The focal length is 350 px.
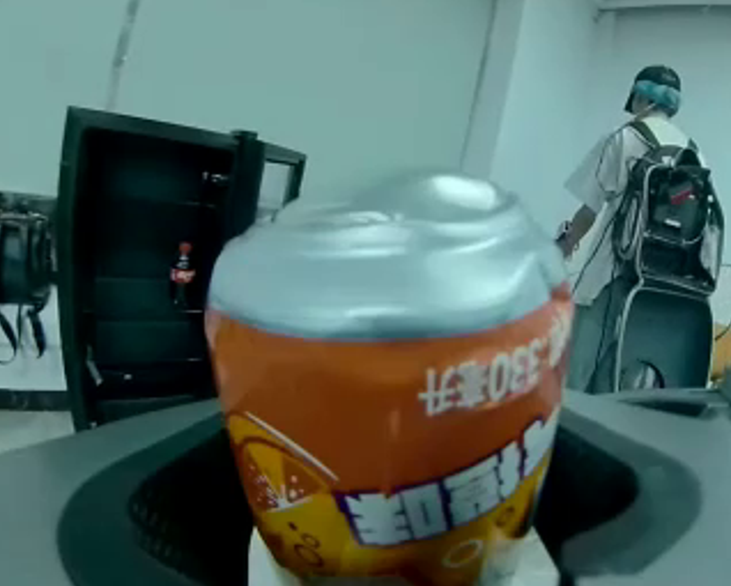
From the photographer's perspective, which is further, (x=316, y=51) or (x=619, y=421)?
(x=316, y=51)

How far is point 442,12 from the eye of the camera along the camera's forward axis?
1380 mm

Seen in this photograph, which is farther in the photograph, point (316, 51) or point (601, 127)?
point (601, 127)

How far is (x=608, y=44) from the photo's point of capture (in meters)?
1.780

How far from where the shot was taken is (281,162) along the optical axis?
834 mm

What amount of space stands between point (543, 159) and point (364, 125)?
4.146ft

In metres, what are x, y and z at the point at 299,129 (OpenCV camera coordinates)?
(-0.278, -0.665, 1.310)

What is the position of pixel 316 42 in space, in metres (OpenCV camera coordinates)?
(-0.214, -1.009, 1.173)

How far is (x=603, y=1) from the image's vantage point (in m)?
1.632

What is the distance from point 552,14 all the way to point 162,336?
8.630ft

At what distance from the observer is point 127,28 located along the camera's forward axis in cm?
82.4

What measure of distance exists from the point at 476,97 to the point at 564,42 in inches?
32.20

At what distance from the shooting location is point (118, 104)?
3.048ft

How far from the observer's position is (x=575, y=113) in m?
1.985

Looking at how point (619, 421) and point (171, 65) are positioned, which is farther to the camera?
point (171, 65)

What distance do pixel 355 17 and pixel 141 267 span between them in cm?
130.3

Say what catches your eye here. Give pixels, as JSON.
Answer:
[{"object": "drink can", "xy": [389, 421]}]

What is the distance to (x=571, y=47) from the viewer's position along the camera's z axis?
172.3 centimetres
